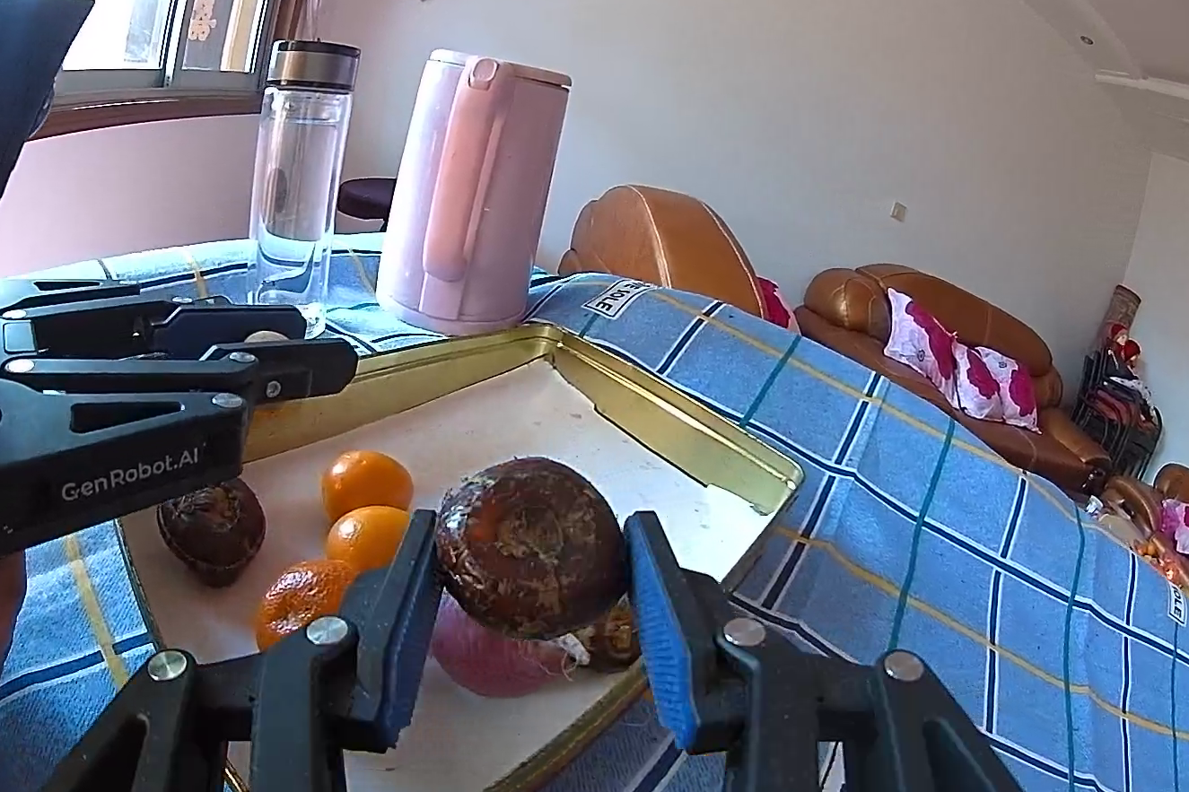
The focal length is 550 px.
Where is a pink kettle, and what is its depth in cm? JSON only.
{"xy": [476, 169], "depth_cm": 34.4}
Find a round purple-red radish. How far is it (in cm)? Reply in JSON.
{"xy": [486, 662], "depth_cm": 14.7}
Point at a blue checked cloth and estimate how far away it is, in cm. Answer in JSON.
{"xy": [915, 541], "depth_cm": 29.2}
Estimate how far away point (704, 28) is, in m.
2.01
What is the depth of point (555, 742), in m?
0.12
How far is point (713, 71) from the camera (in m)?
2.10
